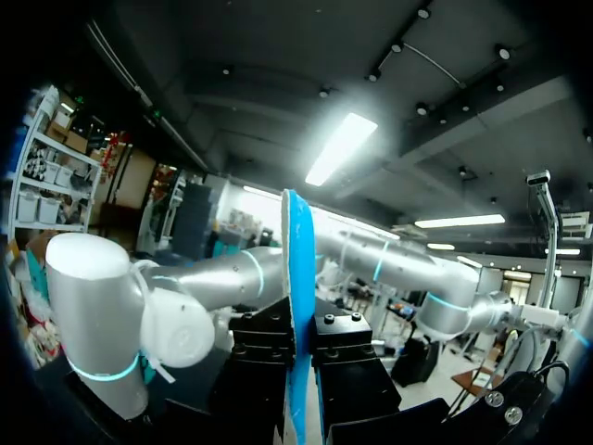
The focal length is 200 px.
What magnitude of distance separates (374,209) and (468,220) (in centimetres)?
253.9

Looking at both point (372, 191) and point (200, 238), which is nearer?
point (200, 238)

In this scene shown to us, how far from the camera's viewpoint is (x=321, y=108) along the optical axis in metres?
2.29

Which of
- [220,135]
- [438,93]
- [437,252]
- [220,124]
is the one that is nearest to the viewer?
[438,93]

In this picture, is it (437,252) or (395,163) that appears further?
(437,252)

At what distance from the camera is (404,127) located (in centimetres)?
204.4

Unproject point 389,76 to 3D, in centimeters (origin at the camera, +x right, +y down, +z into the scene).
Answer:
(89.2, -154.0, 140.2)

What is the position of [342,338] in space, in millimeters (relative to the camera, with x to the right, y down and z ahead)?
(18, 50, 76)

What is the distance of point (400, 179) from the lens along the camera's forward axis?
310.8 centimetres

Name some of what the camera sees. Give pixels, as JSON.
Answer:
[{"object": "insole", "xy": [296, 296]}]

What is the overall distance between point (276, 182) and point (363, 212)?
7.655 feet

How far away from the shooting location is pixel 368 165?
3.17 m

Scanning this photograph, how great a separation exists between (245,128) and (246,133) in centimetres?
18.0

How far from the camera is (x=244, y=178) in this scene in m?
4.68

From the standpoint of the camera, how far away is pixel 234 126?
3.17 metres

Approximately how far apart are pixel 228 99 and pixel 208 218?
1960 millimetres

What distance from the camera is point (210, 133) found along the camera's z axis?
344.7cm

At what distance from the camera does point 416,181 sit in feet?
9.60
